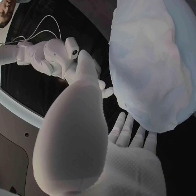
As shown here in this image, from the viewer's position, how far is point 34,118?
128.9 centimetres

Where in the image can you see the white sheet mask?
(155, 62)

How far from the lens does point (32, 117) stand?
124.6 centimetres

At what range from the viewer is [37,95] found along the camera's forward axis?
3.751 ft

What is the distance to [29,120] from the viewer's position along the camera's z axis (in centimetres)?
118.4
